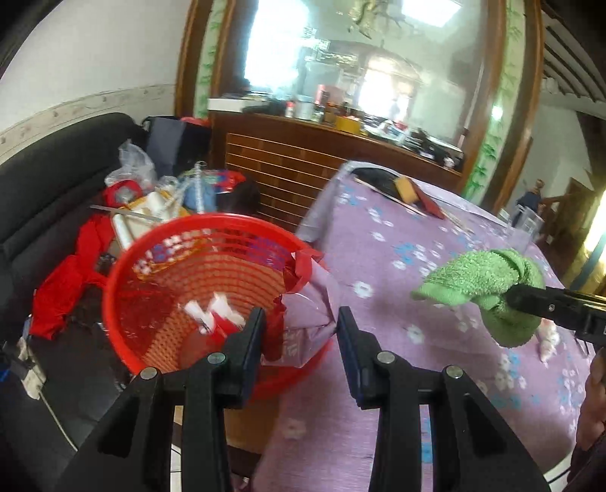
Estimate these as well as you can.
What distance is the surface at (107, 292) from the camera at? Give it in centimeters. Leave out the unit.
13.9

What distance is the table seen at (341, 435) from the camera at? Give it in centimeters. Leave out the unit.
12.9

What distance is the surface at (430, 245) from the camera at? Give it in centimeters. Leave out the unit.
39.0

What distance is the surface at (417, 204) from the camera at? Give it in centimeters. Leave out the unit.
53.1

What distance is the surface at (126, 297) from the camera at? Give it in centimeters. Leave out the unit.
16.3

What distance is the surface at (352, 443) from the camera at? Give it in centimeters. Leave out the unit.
12.4

